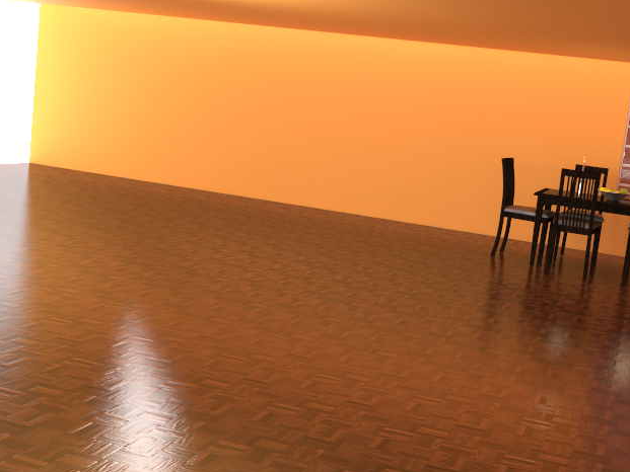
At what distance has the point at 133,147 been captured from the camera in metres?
9.79

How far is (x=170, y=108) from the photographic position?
377 inches

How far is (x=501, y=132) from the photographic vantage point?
833 centimetres

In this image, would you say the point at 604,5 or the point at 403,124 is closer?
the point at 604,5

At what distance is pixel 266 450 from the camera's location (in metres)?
2.82

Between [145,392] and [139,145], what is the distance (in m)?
6.81

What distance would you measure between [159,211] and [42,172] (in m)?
2.38

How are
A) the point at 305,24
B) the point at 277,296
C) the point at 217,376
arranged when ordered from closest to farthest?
the point at 217,376, the point at 277,296, the point at 305,24

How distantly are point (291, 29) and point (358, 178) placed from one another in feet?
5.36

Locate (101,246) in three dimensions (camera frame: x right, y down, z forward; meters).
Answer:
(-1.35, 0.07, 5.85)

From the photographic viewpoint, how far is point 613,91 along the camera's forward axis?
26.0ft

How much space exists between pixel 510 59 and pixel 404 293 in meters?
3.70

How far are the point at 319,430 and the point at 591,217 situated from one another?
13.6 ft

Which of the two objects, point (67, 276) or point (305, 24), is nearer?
point (67, 276)

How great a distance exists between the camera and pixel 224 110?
9.36 meters

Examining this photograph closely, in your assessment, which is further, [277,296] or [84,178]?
[84,178]

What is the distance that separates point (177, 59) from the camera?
949cm

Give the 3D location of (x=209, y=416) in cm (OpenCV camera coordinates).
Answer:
(-35, 61, 306)

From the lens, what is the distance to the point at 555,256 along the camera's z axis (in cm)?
739

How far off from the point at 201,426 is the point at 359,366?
3.33ft

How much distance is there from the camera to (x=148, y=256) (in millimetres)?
5684

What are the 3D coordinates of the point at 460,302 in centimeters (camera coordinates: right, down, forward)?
(86, 40, 531)

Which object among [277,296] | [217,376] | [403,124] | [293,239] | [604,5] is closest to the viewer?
[217,376]
